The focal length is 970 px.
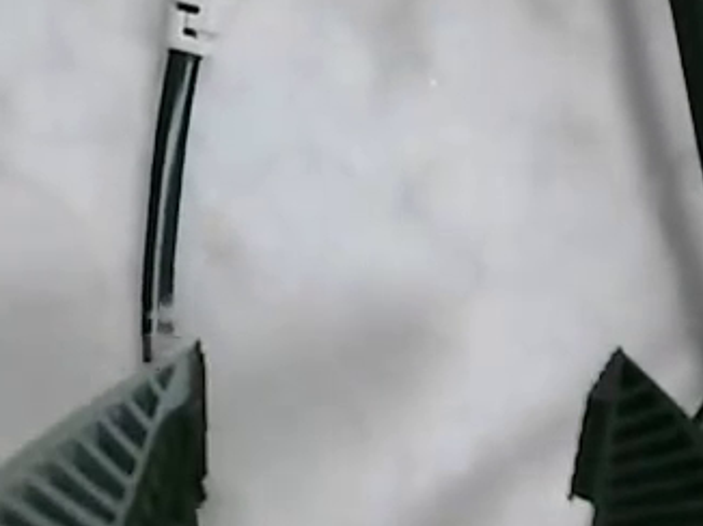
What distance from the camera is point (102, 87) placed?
155 mm

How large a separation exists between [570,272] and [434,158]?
2.7 centimetres

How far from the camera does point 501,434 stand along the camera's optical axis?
0.501ft

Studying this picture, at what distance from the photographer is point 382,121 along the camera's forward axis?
0.152 m

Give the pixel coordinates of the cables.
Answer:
(160, 201)

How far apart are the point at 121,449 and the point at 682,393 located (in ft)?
0.283

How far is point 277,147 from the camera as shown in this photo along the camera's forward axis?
153mm

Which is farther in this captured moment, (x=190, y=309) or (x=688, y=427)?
(x=190, y=309)

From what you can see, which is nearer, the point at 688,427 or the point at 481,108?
the point at 688,427

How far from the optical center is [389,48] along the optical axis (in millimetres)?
151

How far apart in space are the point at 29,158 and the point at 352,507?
3.01 inches

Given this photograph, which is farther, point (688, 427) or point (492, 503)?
point (492, 503)

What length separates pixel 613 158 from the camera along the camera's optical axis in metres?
0.149

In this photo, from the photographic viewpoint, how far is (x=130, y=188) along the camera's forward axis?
155 mm

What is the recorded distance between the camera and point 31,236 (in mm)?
157

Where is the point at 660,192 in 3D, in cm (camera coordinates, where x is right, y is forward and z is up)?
(4.6, 14.9, 1.1)

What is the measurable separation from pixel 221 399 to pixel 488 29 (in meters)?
0.072

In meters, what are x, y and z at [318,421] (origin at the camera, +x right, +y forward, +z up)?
(-0.005, 0.155, -0.025)
